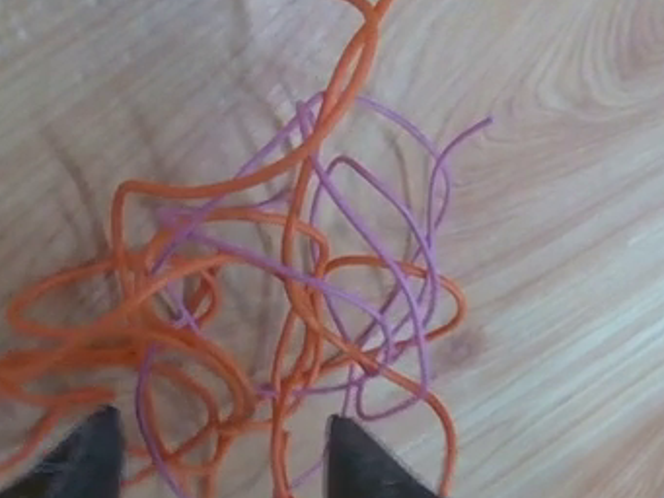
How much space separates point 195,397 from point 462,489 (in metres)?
0.09

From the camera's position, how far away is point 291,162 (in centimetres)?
15.8

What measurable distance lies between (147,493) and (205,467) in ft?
0.05

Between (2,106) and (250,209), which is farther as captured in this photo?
(250,209)

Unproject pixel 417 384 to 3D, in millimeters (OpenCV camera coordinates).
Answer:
(20, 33, 204)

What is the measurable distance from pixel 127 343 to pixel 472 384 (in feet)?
0.31

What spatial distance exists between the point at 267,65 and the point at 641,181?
108 mm

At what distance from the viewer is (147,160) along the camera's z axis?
0.15 meters

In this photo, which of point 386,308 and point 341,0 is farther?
point 386,308

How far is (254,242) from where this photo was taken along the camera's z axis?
0.547ft

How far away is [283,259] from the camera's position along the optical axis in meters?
0.17

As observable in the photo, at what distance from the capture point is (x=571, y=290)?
0.724 feet

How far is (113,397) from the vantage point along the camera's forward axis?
0.16 m

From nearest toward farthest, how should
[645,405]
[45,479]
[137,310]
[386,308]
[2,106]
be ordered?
[45,479]
[2,106]
[137,310]
[386,308]
[645,405]

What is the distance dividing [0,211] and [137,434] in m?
0.06

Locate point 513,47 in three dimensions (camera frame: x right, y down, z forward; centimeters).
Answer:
(3.6, -4.0, 18.1)

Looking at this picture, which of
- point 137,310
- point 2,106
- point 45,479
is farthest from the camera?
point 137,310

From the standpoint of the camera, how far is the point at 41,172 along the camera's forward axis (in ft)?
0.46

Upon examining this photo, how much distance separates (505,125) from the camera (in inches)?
7.40

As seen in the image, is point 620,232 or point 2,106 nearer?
point 2,106

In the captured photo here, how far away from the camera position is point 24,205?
14.0 centimetres

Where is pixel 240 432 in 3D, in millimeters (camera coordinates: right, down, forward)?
(-20, 40, 181)

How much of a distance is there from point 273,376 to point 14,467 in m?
0.06
